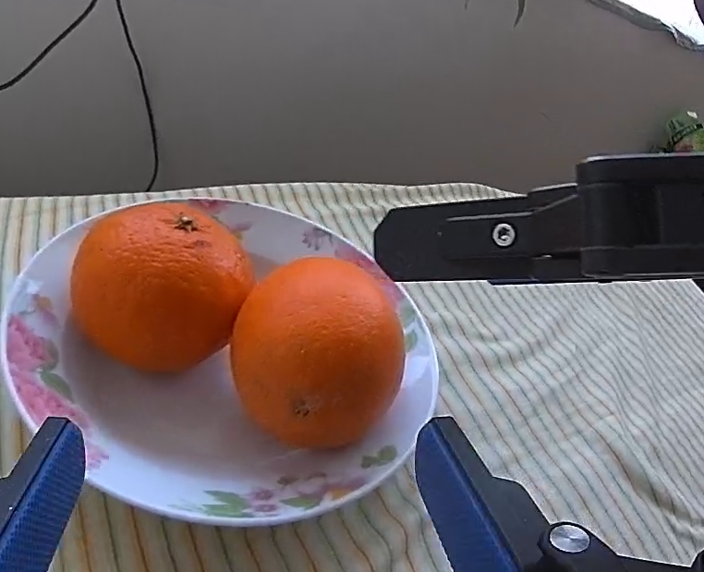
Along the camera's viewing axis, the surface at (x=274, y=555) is 18.6 cm out.
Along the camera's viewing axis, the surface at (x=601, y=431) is 27.5 cm out.
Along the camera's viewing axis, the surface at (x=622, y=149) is 78.6 cm out.
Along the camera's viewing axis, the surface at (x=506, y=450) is 25.5 cm out.
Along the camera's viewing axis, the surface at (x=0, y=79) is 40.0 cm out.
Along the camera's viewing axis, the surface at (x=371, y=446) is 20.6 cm out.
